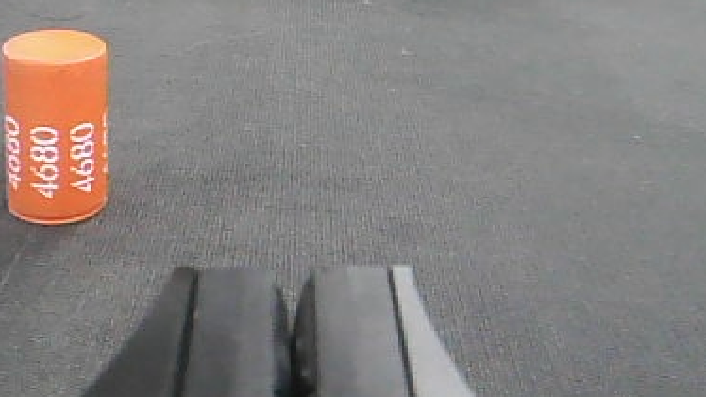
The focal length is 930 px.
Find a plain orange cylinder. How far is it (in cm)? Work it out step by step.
Pixel: (55, 70)
Endpoints: (54, 31), (54, 224)
Size in pixels = 224 - 31 = 193 px
Physical size: about 8.6 cm
Depth = focal length * physical size / size in pixels = 930 * 8.6 / 193 = 41.4 cm
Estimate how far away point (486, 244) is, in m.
0.43
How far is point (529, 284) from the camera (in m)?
0.41
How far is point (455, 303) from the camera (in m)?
0.39
